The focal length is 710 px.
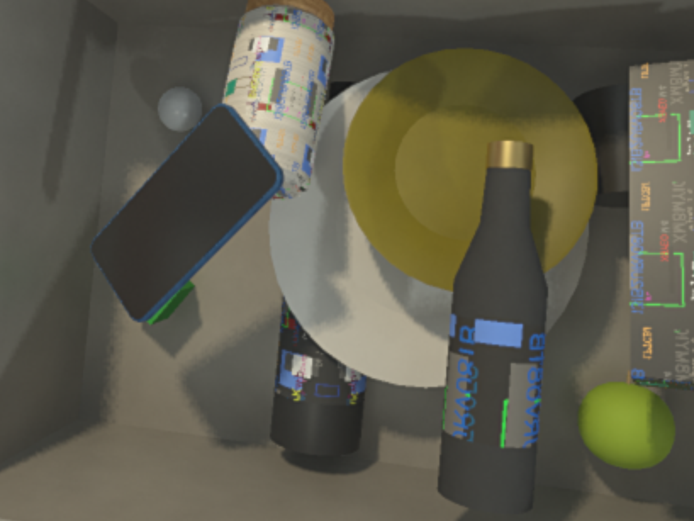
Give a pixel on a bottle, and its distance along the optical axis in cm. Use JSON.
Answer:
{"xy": [496, 348], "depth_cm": 45.1}

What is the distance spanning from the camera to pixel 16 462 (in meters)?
0.535

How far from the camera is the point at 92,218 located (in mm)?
639

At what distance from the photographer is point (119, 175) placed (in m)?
0.650

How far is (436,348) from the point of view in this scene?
0.571 metres

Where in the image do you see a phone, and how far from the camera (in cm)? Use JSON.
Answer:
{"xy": [185, 211], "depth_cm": 46.1}

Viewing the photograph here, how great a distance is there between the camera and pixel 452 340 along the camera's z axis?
18.66 inches

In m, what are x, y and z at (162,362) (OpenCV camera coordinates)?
(-0.172, 0.094, 0.654)

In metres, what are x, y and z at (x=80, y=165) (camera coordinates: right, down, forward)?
(-0.235, -0.083, 0.602)

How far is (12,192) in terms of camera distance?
0.498 metres

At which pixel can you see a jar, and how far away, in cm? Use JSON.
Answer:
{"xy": [284, 77], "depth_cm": 46.7}

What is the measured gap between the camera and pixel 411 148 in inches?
21.03

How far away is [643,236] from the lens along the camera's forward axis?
454mm
